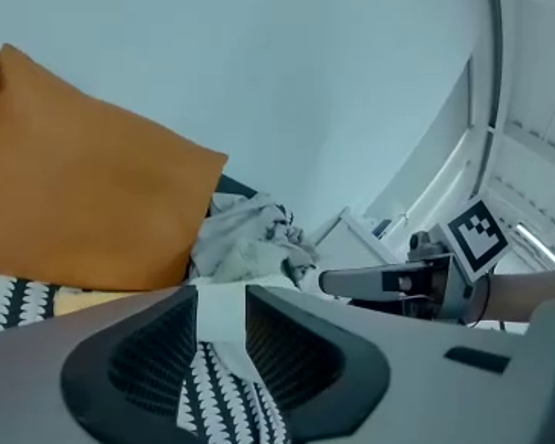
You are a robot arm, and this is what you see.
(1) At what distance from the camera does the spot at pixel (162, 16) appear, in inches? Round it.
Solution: 12 inches
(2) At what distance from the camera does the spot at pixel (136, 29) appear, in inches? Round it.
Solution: 12 inches
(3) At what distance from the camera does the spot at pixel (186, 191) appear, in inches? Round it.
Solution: 18 inches
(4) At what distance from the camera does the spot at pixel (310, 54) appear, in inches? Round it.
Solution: 22 inches
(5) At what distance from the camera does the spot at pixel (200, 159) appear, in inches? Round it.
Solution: 19 inches
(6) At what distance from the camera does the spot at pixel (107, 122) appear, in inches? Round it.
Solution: 12 inches
